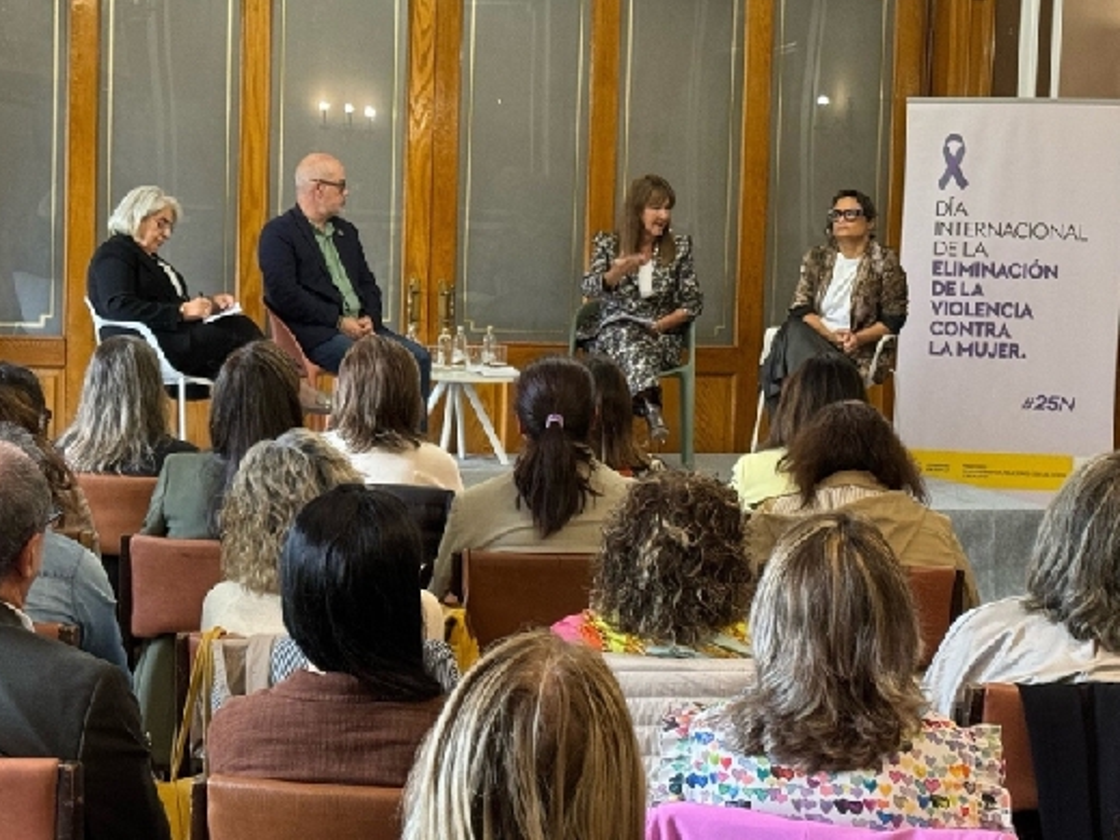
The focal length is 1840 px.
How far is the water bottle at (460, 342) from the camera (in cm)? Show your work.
Edge pixels: (461, 325), (461, 365)
Physical span ≈ 16.8 cm
Span in the image = 365 − 325 = 40 px
Depth = focal length × physical span / span in the image = 1840 × 16.8 / 40 = 772.8 cm
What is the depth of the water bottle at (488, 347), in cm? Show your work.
Edge pixels: (488, 324), (488, 366)
Physical span ≈ 17.2 cm
Span in the image = 366 − 324 = 42 px
Depth = focal length × physical span / span in the image = 1840 × 17.2 / 42 = 753.5 cm
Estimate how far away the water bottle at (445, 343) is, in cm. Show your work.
Edge pixels: (445, 326), (443, 366)
Physical span ≈ 16.9 cm
Span in the image = √((445 − 443)² + (366 − 326)²) = 40 px
Depth = focal length × physical span / span in the image = 1840 × 16.9 / 40 = 777.4 cm
